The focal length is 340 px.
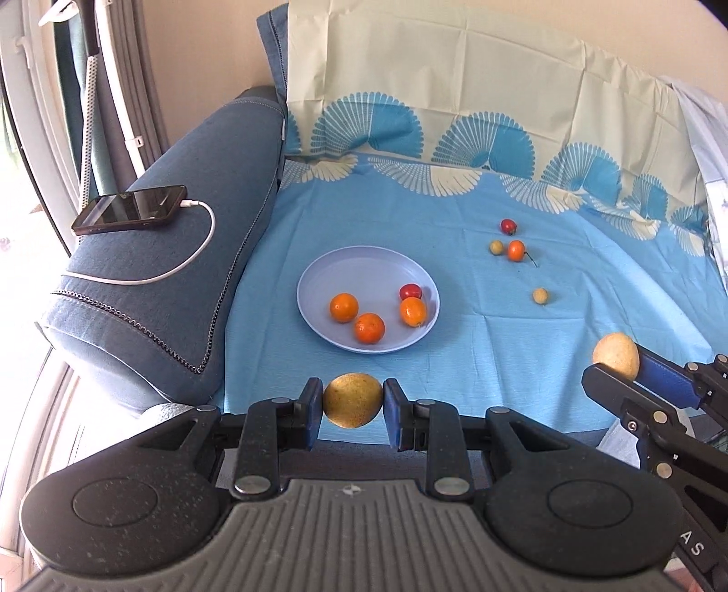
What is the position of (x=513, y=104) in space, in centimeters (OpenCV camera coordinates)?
(37.3, -46.9, 63.0)

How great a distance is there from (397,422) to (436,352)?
0.34 meters

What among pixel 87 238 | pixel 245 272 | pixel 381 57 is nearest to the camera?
pixel 87 238

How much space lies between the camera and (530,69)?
0.56 meters

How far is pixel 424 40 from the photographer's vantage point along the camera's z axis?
558 millimetres

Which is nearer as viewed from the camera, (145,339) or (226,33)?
(145,339)

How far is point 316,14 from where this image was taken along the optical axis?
53.3cm

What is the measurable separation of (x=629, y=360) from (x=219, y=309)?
16.77 inches

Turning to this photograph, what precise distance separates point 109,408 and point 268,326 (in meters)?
0.26

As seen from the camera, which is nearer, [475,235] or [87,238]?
[87,238]

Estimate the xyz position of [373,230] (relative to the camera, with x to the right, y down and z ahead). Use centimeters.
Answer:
(3.2, -13.1, 59.0)

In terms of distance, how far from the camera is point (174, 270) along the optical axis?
12.12 inches

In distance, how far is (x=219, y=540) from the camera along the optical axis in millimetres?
45

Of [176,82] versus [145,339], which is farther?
[176,82]

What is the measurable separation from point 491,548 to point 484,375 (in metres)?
0.40

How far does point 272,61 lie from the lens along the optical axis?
636mm

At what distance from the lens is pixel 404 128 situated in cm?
68.5

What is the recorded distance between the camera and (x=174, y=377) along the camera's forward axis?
30.5cm

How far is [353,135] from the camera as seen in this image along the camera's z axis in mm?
693

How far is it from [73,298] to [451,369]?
1.457 ft

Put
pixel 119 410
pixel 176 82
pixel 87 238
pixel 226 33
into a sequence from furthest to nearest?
pixel 176 82, pixel 226 33, pixel 119 410, pixel 87 238

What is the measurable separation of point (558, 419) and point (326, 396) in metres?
0.38

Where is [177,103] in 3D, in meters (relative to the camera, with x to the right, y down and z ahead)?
(-0.555, -0.632, 0.816)
